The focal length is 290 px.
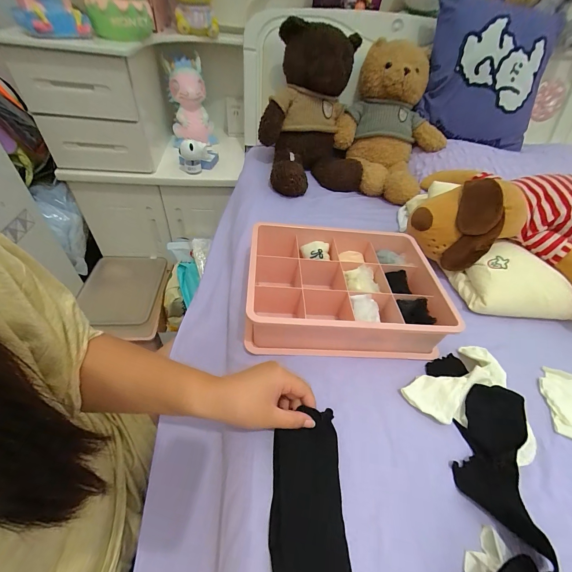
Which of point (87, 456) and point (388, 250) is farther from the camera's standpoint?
point (388, 250)

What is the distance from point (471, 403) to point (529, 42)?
0.978m

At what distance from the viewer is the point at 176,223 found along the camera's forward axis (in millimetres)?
924

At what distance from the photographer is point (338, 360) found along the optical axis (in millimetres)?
407

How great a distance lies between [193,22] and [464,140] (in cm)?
82.9

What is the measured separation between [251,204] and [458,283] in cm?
56.0

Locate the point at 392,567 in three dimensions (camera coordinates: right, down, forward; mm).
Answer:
(100, 264, 269)

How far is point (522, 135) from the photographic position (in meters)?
0.853

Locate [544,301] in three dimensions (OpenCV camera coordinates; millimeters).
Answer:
(425, 26, 470)

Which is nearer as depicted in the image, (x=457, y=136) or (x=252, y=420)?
(x=252, y=420)

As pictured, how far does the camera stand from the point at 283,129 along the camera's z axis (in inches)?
30.55

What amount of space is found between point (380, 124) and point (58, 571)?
0.999 meters

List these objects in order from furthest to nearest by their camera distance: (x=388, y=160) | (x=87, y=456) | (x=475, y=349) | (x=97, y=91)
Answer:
(x=388, y=160), (x=97, y=91), (x=475, y=349), (x=87, y=456)

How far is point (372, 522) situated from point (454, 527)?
8.7cm

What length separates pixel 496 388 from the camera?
378 mm

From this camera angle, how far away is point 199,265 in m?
0.856

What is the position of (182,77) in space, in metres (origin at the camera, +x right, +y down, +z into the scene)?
(-0.297, -0.601, 0.825)

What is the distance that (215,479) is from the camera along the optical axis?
1.266 ft

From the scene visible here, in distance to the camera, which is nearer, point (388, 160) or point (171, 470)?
point (171, 470)

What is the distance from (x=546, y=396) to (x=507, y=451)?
5.26 inches

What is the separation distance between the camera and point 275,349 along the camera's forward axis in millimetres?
408

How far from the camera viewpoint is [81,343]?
0.317 meters

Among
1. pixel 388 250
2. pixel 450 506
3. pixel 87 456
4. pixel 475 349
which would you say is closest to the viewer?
pixel 87 456
